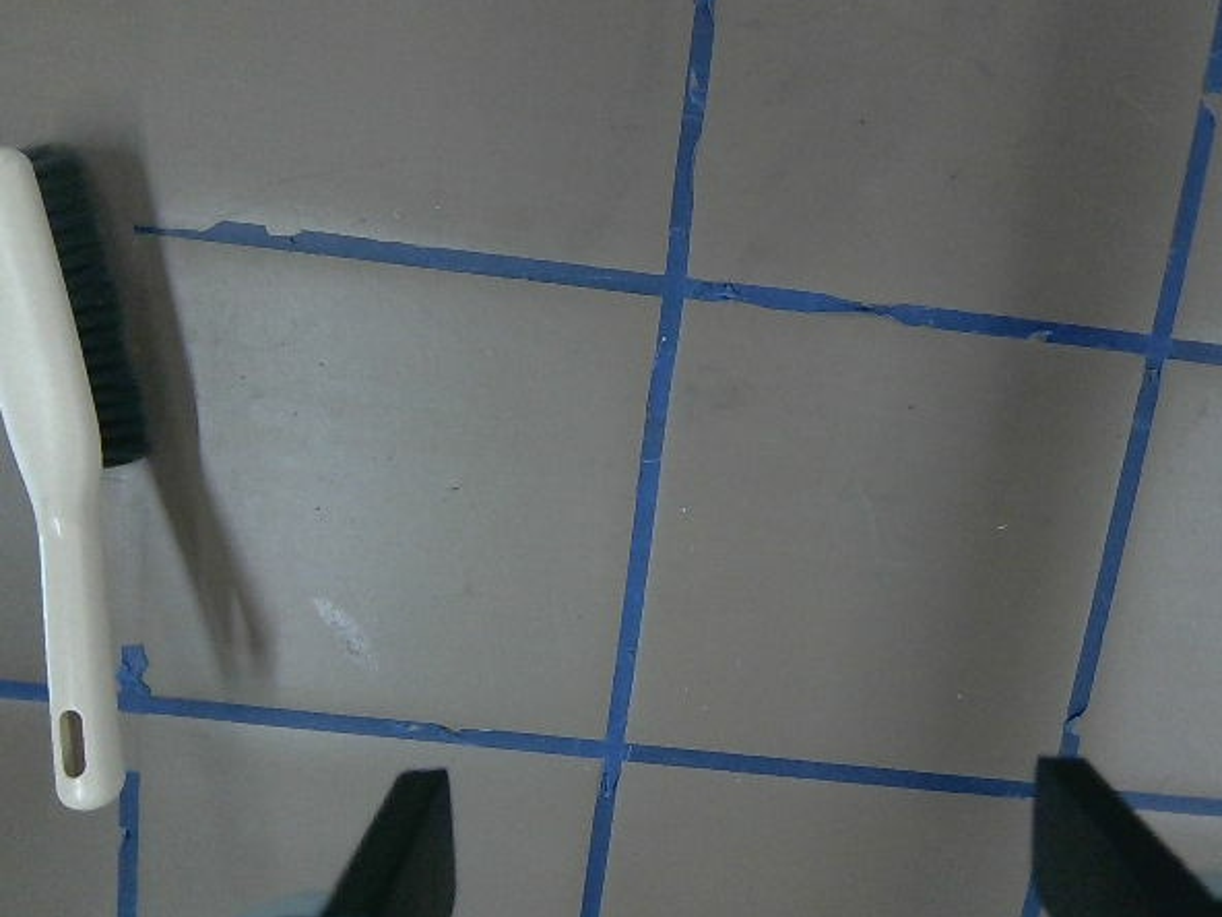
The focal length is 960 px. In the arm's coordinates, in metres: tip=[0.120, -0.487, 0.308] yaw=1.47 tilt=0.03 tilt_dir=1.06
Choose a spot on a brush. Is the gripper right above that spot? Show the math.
Brush: at (71, 403)
Going straight down, the gripper lands at: (670, 478)
Gap right in the picture ≈ -0.256 m
Gap up in the picture ≈ 0.049 m
Picture right, in the arm's axes = (cos(yaw), sin(yaw)) = (cos(1.47), sin(1.47)) = (0.101, 0.995)
Picture up, in the arm's axes = (-sin(yaw), cos(yaw)) = (-0.995, 0.101)
Move = gap right × picture right + gap up × picture up = -0.256 × (0.101, 0.995) + 0.049 × (-0.995, 0.101) = (-0.075, -0.250) m
Target = tip + move = (0.120, -0.487) + (-0.075, -0.250) = (0.045, -0.737) m
Distance to move = √((-0.075)² + (-0.250)²) = 0.261 m
Lined up (within 0.02 m)? 0.261 ≥ 0.02, so no
